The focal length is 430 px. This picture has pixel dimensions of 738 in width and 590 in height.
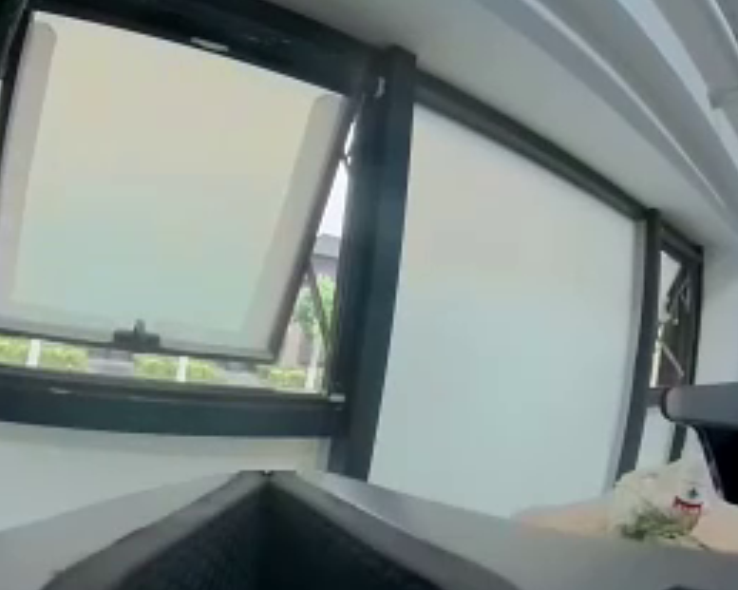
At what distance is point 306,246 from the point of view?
107.9 centimetres

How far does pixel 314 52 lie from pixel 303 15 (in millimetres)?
85

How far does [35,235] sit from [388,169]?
0.778 m

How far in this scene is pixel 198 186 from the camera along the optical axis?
2.881 ft

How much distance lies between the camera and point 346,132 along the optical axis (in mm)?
1004

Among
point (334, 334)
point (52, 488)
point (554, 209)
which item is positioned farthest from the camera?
point (554, 209)

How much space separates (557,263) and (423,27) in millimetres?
894

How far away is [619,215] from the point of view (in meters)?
1.735

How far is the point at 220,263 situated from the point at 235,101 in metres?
0.382

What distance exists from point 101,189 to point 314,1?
1.953ft

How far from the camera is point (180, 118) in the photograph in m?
0.806

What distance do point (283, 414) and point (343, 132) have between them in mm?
666

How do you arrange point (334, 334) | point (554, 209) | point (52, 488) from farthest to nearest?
point (554, 209) > point (334, 334) > point (52, 488)

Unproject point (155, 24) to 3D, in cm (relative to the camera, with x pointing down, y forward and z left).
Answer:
(-51.0, 63.9, 37.3)

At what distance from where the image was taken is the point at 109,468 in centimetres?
65.5

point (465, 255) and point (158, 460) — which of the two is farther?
point (465, 255)

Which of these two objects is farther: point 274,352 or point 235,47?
point 274,352

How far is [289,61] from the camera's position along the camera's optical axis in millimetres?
811

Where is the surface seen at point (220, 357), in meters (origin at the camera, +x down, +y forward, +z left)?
(0.163, 1.033, 0.366)

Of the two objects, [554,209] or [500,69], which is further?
[554,209]

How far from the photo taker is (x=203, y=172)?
0.874 metres

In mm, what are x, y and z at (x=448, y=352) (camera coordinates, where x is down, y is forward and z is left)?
(145, 1128, -205)

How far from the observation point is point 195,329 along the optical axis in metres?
0.985
